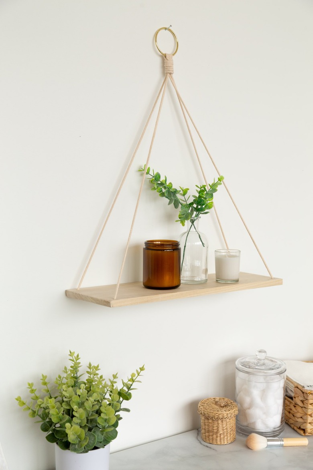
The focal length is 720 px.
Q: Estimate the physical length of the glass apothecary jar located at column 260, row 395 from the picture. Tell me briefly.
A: It's about 17 cm long.
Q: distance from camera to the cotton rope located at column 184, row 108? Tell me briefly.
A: 143 cm or so.
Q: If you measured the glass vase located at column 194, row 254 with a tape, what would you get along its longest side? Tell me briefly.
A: Approximately 13 cm.
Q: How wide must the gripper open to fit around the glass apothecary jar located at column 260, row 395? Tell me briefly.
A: About 10 cm.
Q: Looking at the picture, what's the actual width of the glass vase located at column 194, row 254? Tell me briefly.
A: The glass vase located at column 194, row 254: about 5 cm.
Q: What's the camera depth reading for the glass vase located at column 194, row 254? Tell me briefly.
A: About 141 cm.
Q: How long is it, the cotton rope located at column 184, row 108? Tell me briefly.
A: I'd put the cotton rope located at column 184, row 108 at 48 cm.
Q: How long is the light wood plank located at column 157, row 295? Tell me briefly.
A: Roughly 39 cm.
